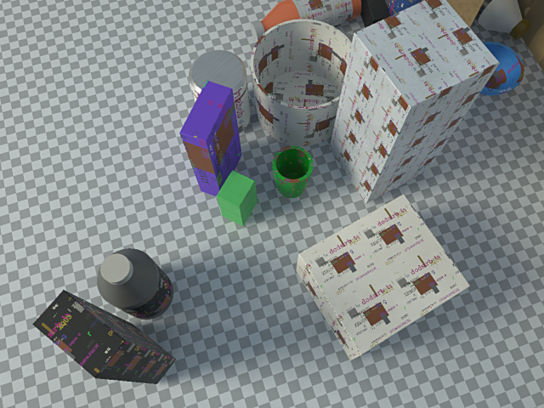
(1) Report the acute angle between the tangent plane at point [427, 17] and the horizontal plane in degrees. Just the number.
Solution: 0
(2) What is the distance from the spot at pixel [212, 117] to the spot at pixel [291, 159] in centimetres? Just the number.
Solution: 15.6
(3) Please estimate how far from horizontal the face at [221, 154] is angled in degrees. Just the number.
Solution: 90
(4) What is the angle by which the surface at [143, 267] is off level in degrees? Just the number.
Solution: 54
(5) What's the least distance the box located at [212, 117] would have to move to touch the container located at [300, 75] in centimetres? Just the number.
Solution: 4.7
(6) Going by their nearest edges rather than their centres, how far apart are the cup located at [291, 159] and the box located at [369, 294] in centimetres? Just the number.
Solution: 8.3
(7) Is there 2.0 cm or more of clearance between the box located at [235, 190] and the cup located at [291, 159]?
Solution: Yes.
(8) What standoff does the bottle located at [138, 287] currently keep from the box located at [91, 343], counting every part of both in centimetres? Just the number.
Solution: 0.8
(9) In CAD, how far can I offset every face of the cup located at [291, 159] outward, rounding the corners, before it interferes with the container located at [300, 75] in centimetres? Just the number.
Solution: 3.2
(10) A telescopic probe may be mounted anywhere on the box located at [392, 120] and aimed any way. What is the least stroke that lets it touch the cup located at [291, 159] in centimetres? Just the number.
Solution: 5.0
